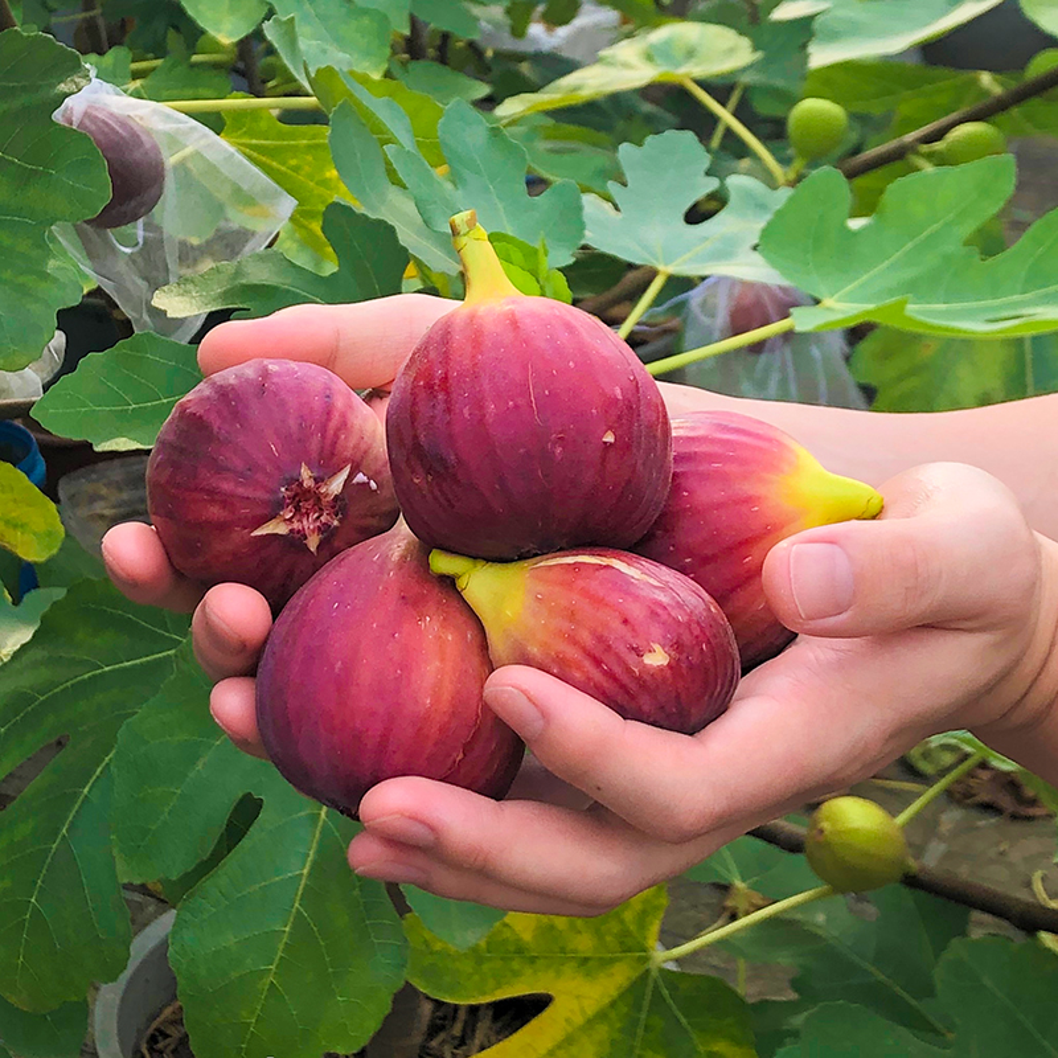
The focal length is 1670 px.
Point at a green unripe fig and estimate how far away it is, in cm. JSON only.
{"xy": [856, 845], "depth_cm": 45.9}
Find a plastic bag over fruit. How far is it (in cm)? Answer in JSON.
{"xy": [181, 212], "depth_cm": 52.5}
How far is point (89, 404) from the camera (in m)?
0.412
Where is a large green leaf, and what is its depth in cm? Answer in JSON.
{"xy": [642, 65], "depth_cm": 60.5}
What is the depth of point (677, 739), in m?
0.320
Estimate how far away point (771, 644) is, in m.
0.362
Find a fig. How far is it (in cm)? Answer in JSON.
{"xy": [524, 425], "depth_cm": 31.8}
